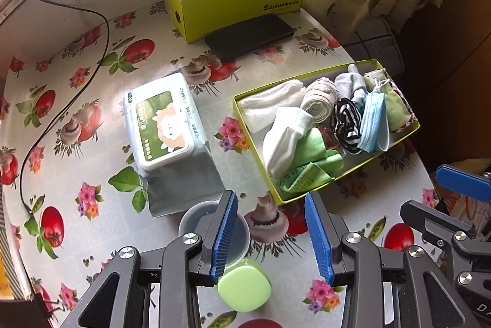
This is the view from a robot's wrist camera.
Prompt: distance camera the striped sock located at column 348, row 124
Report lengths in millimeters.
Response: It's roughly 278 mm from the lens.

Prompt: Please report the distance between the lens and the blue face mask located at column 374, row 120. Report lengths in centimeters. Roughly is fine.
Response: Roughly 27 cm.

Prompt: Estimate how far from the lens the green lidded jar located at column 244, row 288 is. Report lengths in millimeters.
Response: 174 mm, roughly.

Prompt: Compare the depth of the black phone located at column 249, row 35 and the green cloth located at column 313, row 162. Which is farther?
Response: That would be the black phone.

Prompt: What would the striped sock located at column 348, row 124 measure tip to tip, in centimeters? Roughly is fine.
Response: That's around 7 cm.

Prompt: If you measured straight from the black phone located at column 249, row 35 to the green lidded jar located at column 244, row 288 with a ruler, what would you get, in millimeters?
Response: That's roughly 389 mm.

